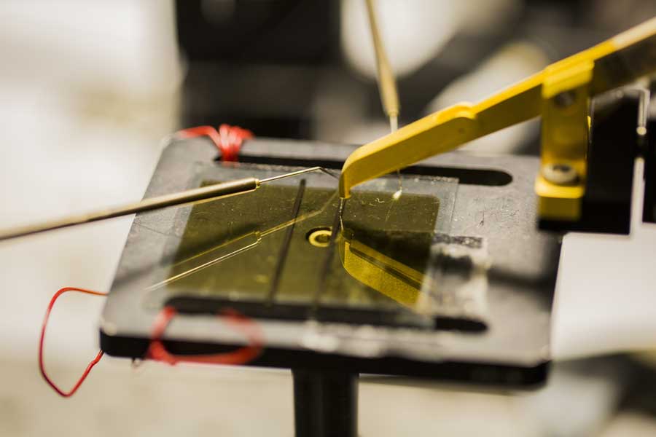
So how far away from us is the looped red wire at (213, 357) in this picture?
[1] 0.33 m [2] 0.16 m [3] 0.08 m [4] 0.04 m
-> 1
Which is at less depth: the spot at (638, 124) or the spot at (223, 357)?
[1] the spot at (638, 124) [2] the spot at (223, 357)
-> 2
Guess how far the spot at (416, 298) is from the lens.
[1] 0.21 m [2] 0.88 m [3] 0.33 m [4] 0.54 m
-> 3
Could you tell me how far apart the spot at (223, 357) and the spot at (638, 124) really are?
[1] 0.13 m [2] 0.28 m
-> 1
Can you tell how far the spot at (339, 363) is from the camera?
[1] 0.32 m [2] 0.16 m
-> 1
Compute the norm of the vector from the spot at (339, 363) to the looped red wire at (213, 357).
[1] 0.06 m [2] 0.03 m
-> 2
